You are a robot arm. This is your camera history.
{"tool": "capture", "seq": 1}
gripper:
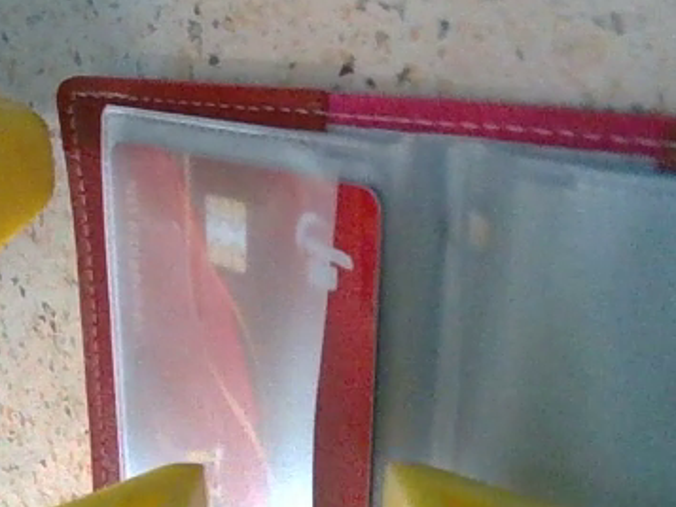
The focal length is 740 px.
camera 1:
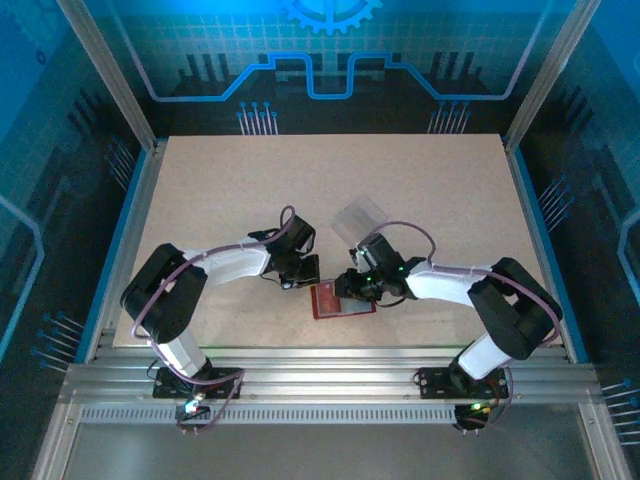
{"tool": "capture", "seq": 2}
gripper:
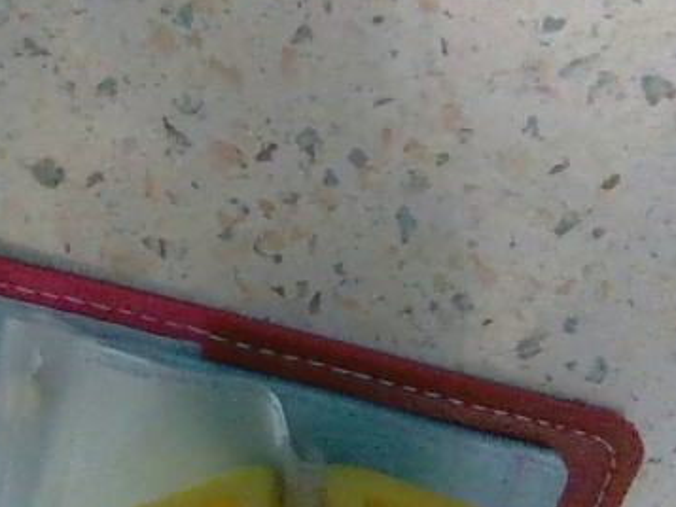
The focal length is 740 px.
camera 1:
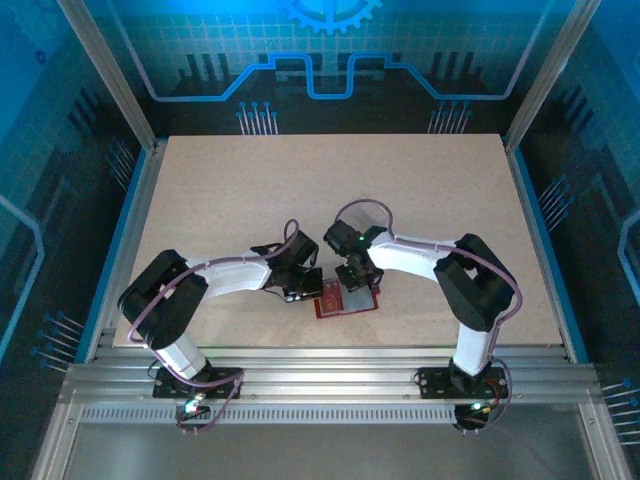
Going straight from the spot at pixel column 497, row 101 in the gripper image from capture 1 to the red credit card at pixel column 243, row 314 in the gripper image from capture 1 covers 2 inches.
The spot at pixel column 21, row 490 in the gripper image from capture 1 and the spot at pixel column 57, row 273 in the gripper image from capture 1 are 3 inches apart.
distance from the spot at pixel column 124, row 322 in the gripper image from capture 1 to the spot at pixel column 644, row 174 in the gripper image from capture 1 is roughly 4 inches
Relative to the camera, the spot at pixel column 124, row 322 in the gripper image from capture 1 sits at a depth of 6 inches.
